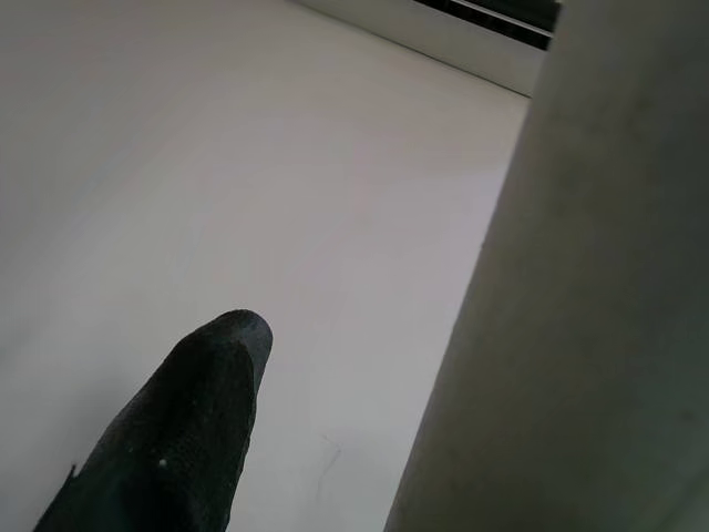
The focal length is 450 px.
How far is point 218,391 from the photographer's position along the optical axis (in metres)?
0.07

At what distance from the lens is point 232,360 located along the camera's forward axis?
8.3cm
